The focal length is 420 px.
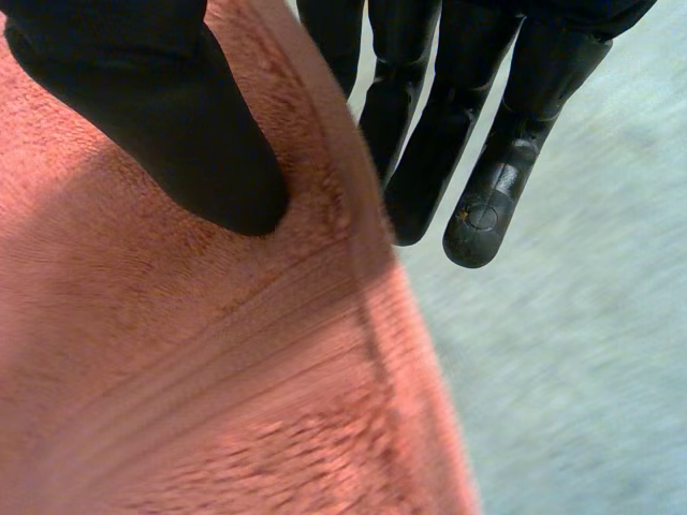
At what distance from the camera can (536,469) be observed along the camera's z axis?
2.156ft

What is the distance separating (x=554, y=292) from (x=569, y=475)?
0.931 feet

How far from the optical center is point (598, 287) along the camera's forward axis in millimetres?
607

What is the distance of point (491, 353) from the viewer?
2.195 feet

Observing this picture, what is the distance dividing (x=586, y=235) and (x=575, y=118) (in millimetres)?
169

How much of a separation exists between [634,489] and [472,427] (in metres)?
0.23

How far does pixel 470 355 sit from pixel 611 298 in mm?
219

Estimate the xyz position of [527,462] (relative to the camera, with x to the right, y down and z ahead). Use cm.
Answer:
(29.6, 33.0, 66.1)

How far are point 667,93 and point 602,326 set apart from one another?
328 mm

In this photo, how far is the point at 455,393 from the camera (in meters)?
0.70

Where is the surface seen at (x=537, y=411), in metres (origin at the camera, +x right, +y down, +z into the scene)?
(0.306, 0.244, 0.650)

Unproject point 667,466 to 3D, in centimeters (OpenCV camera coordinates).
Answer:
(46.2, 30.0, 59.1)

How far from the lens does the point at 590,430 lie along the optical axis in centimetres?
62.4

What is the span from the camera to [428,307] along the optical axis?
2.298 ft

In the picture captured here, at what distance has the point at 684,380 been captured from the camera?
576mm

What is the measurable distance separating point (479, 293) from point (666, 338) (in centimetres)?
25.4

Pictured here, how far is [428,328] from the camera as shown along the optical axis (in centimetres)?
70.5

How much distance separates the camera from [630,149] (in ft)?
1.90
